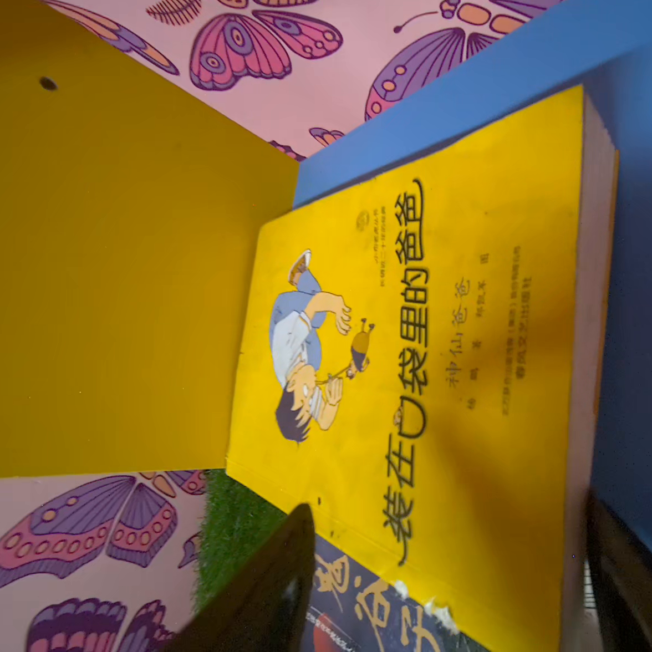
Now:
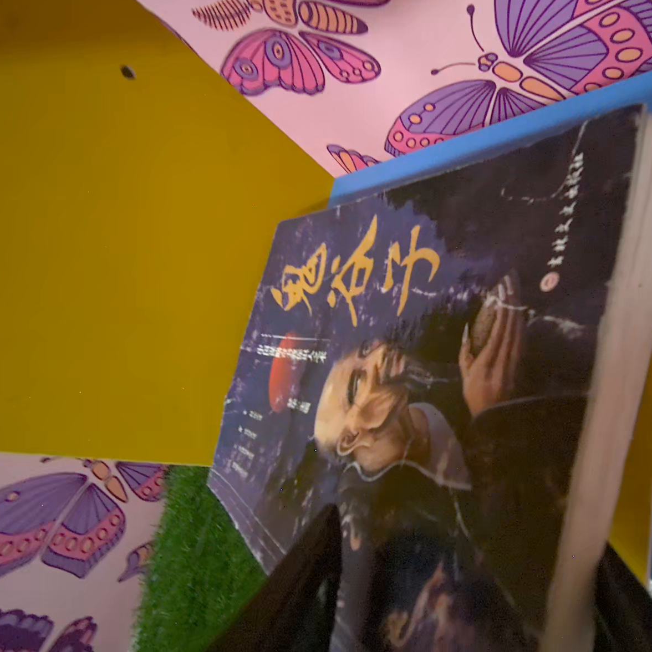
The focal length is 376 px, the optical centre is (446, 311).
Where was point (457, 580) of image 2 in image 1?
moved
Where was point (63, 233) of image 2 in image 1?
[4, 259]
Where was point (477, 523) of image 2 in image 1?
moved
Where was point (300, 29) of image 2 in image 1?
[253, 9]
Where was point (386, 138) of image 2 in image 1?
[365, 111]
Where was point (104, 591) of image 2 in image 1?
[167, 577]
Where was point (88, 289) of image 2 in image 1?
[41, 311]
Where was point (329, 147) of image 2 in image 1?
[311, 131]
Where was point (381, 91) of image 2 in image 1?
[348, 61]
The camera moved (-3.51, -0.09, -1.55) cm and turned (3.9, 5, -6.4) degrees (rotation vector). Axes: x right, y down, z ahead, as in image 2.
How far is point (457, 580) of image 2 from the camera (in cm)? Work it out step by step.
In image 1: it moved, so can't triangulate
Depth ≈ 7.5 cm
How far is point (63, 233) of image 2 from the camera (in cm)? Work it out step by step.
In image 1: (4, 259)
Lens distortion: small
Without the rotation = (4, 259) rotated by (-3.9, -5, 6.4) degrees = (-68, 225)
Shift in x = -68 - 63 = -131 px
Pixels from centre = -68 - 446 = -514 px
Depth = (focal length · move right - pixels from centre · move ahead) / shift = (376 · (-3.51) - (-514) · (-1.55)) / (-131) = (-1319.76 - 796.7) / (-131) = -2116.46 / (-131) = 16.2 cm
